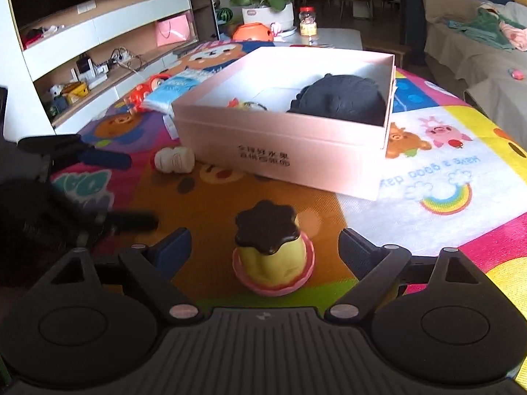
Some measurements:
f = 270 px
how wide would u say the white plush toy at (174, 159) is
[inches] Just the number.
1
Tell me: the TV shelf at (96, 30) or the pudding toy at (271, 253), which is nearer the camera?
pudding toy
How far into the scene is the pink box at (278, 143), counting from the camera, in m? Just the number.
0.21
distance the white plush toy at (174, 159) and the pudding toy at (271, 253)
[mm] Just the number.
159
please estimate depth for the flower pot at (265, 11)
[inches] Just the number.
43
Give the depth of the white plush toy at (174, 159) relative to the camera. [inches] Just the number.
10
